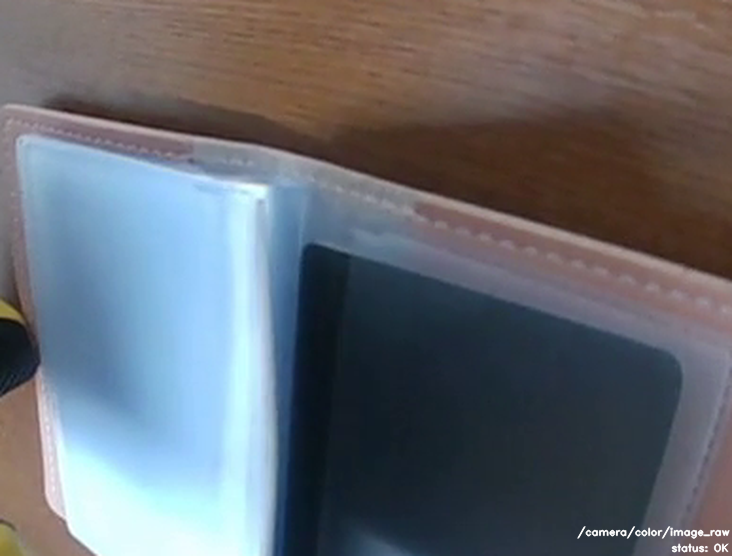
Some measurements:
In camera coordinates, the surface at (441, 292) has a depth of 3.8 inches.
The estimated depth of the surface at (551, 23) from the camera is 3.4 inches.
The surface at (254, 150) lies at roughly 4.6 inches from the camera.
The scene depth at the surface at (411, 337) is 4.0 inches.
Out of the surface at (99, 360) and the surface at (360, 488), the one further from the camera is the surface at (99, 360).
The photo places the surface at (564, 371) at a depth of 3.6 inches.
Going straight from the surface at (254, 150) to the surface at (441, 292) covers 1.5 inches.
